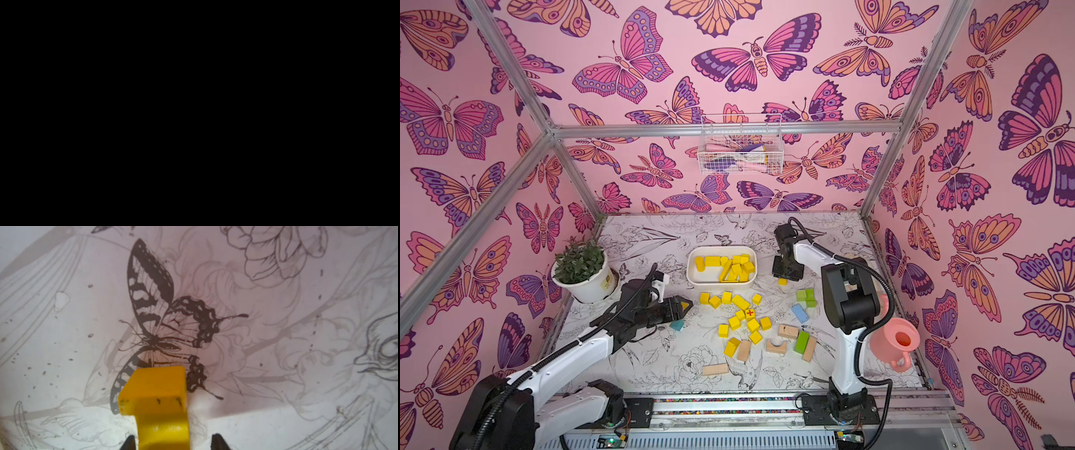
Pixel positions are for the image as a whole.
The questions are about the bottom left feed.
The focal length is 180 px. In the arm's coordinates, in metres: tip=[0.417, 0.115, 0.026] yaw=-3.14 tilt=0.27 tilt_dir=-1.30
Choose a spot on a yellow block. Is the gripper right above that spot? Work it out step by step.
Yellow block: at (159, 408)
Where the gripper would land: (174, 446)
Gap right in the picture ≈ -0.006 m
Gap up in the picture ≈ 0.026 m
Picture right, in the arm's axes = (cos(yaw), sin(yaw)) = (cos(-3.14), sin(-3.14)) = (-1.000, -0.002)
Picture up, in the arm's axes = (-sin(yaw), cos(yaw)) = (0.002, -1.000)
Move = gap right × picture right + gap up × picture up = -0.006 × (-1.000, -0.002) + 0.026 × (0.002, -1.000) = (0.006, -0.026) m
New position = tip + move = (0.417, 0.115) + (0.006, -0.026) = (0.423, 0.089) m
Distance to move = √(0.006² + (-0.026)²) = 0.027 m
Lined up (within 0.02 m)? 0.027 ≥ 0.02, so no
